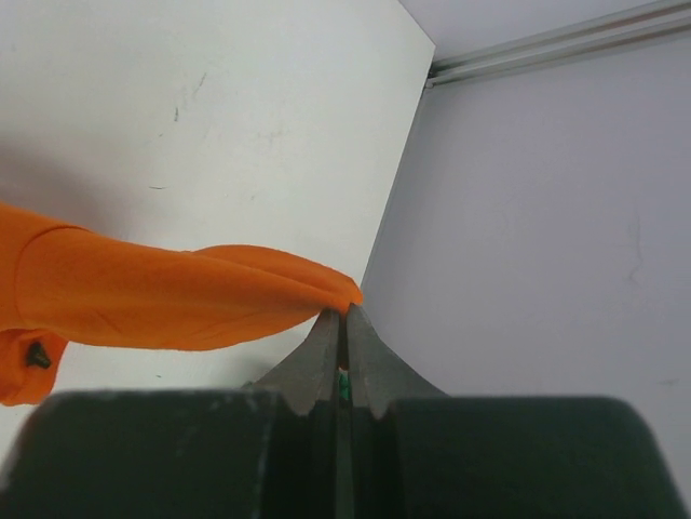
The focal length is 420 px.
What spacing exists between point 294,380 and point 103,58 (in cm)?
36.2

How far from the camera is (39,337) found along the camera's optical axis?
28.4cm

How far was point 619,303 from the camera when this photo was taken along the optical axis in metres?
0.408

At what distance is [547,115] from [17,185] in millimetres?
551

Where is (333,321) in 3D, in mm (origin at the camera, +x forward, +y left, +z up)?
(125, 4, -17)

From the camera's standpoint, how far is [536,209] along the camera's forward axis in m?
0.495

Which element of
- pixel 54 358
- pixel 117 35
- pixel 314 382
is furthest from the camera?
pixel 117 35

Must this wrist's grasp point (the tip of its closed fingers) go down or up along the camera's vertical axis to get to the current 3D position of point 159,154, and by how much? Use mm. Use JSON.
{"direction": "up", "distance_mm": 116}

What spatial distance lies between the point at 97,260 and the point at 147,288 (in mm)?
31

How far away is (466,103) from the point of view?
61.4 cm

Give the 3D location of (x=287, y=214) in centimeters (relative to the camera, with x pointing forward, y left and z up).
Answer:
(47.1, 6.6, 5.6)

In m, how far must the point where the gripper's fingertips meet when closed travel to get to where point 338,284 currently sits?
0.011

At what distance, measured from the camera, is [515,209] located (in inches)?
20.17

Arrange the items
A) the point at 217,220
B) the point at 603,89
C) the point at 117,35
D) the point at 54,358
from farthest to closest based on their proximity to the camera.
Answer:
the point at 603,89 → the point at 217,220 → the point at 117,35 → the point at 54,358

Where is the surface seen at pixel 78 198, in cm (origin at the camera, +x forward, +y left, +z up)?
(33.2, 21.4, 5.3)

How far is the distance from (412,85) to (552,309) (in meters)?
0.353

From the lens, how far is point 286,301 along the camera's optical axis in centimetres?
14.5

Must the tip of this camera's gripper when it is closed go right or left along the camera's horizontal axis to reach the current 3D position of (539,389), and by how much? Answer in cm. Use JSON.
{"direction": "right", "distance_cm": 20.1}

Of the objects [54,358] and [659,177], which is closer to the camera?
[54,358]

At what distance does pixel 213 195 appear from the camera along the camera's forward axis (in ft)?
1.342

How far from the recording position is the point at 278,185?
0.458m

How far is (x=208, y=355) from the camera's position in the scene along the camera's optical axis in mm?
427

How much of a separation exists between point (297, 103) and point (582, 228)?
0.339 metres

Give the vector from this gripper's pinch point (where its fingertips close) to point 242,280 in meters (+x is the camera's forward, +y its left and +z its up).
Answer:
(0.001, 0.036, 0.012)

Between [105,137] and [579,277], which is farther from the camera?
[579,277]

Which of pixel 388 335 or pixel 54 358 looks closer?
pixel 54 358

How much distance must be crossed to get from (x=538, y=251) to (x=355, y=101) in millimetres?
282
